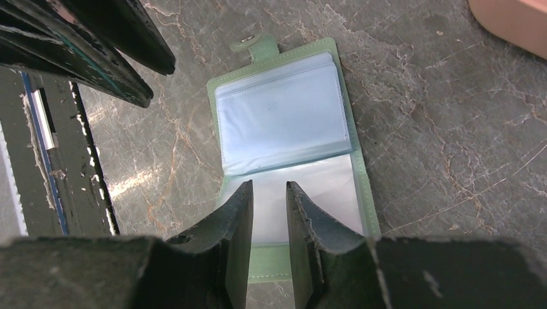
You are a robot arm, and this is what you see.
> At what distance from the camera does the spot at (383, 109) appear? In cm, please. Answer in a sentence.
From the viewpoint of this photo, the spot at (383, 109) is 18.4 cm away.
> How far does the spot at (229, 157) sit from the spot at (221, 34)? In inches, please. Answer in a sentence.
The distance from the spot at (221, 34) to the spot at (229, 157) is 4.0 in.
